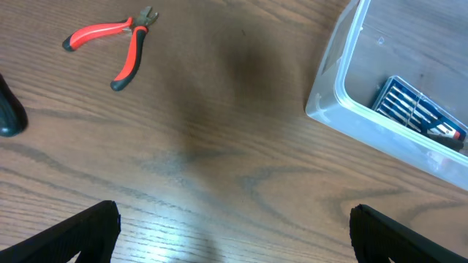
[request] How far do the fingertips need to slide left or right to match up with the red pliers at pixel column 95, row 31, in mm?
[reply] Left 161 mm
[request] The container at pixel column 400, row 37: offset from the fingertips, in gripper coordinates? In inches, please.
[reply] Right 9 in / up 2 in / forward 11 in
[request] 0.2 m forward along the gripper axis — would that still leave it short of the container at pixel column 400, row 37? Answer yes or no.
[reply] Yes
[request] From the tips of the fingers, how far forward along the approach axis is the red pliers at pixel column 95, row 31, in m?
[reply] About 0.22 m
